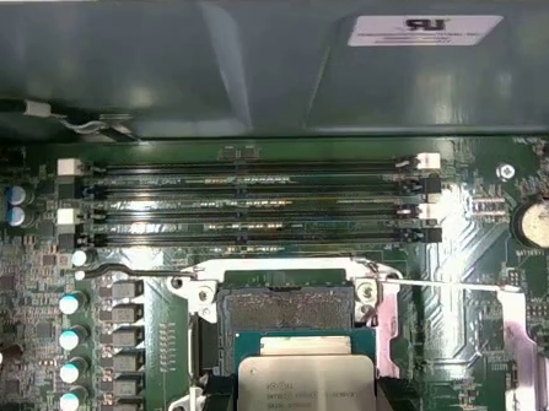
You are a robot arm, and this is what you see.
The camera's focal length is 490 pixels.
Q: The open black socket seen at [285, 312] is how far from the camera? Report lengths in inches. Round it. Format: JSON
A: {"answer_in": 8}
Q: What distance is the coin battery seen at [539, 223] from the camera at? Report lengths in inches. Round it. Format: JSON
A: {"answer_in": 8}
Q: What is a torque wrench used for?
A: It is used to tighten bolts or nuts to a set amount of turning force.
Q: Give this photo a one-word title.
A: Motherboard
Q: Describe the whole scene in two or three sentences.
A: A green circuit board sits inside a grey metal case, with four long memory slots running across it. Below the slots is an open metal frame around a dark socket, with a silver-topped processor in front of it. Small components line the left side, and a round coin battery is at the right edge.
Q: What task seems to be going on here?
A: A processor seems to be being placed into or taken out of its socket on a computer board.
